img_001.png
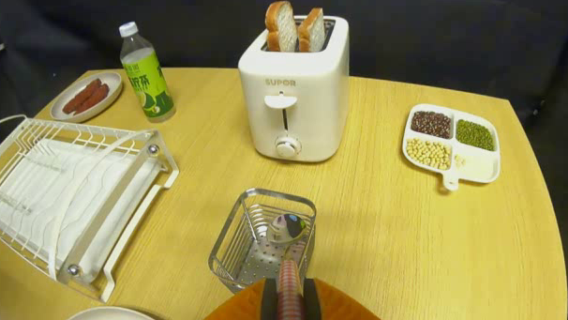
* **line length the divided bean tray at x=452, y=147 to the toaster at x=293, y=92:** 23.5 centimeters
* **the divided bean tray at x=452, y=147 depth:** 37.8 centimeters
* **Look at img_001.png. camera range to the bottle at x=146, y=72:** 45.5 centimeters
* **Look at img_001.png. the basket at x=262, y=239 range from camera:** 31.7 centimeters
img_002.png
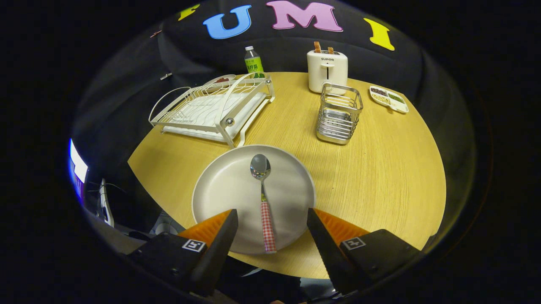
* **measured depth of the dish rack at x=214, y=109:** 40.1 centimeters
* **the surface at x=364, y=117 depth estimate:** 28.7 centimeters
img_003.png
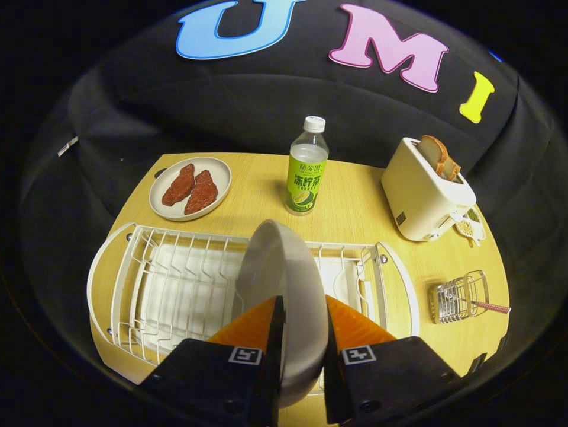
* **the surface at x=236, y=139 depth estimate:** 52.0 centimeters
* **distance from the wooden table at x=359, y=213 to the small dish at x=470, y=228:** 34.7 centimeters
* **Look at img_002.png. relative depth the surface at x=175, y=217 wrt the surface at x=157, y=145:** -16.9 centimeters
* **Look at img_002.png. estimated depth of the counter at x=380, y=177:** 18.8 centimeters
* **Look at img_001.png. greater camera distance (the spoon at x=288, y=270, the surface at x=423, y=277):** The surface at x=423, y=277
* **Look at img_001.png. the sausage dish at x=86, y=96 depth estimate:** 60.9 centimeters
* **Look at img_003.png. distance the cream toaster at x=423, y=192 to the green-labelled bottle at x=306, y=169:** 21.6 centimeters
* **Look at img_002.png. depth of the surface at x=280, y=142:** 27.6 centimeters
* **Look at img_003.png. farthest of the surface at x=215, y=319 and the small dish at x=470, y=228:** The small dish at x=470, y=228
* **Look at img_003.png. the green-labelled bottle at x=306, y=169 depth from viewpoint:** 28.4 centimeters
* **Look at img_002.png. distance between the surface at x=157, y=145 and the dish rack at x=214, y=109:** 26.4 centimeters
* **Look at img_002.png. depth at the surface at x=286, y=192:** 20.4 centimeters
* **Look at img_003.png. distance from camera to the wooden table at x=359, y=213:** 38.0 centimeters
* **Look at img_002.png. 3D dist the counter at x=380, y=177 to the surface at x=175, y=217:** 40.0 centimeters
